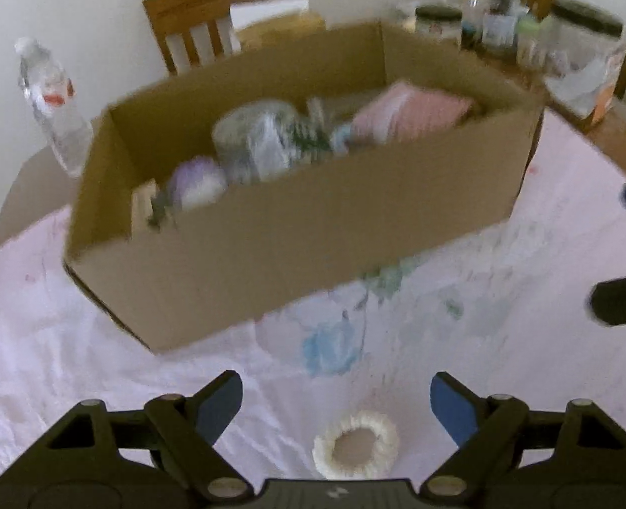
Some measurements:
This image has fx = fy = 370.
how far is the spot at pixel 614,355 from the spot at pixel 472,181 in real life
Report lengths in centimeters. Round it. Don't use digits.
fifteen centimetres
Locate any box with one point. If something is missing from the image, reply 'missing'.
290,252
i need the depth for the spot at pixel 213,361
Report lengths in centimeters. Round it. Don't use digits.
twenty-three centimetres
